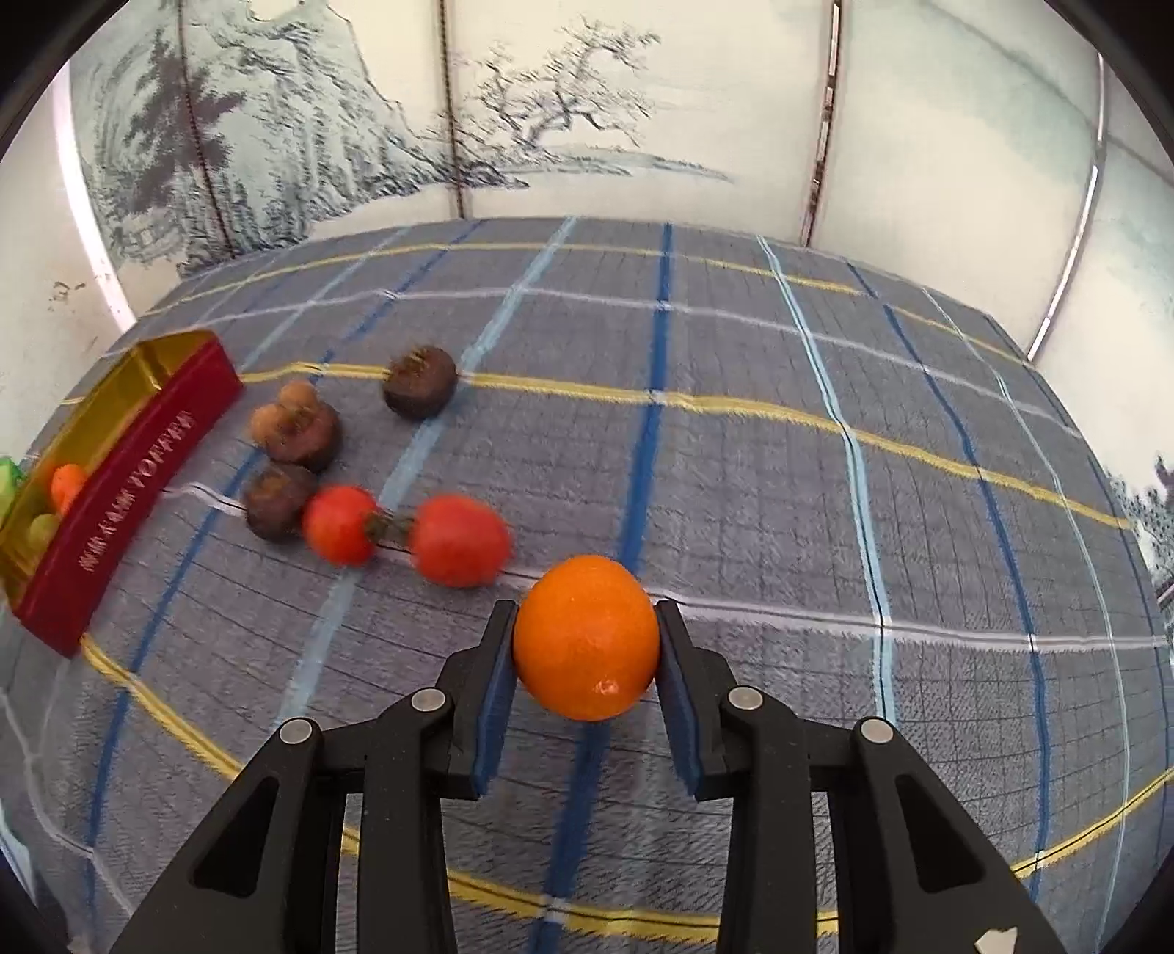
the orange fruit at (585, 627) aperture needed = 3.7 centimeters.
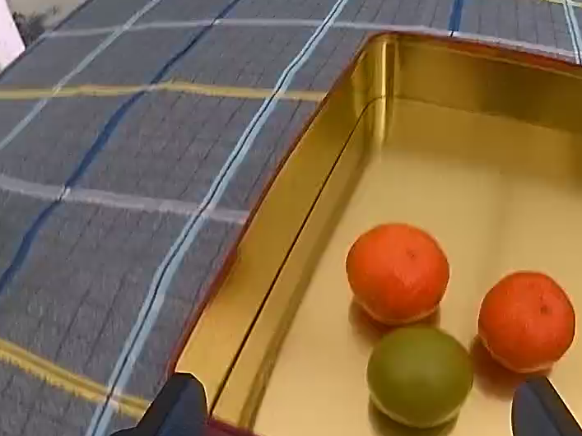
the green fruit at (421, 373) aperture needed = 3.7 centimeters.
